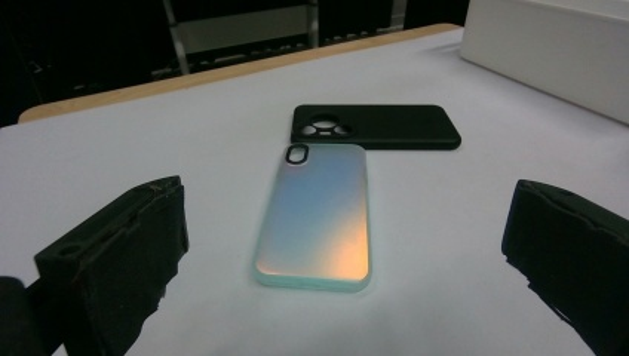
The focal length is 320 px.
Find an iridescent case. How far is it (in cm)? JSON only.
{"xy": [349, 203], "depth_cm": 24.0}
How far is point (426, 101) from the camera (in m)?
0.39
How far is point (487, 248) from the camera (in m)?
0.22
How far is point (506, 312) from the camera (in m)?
0.18
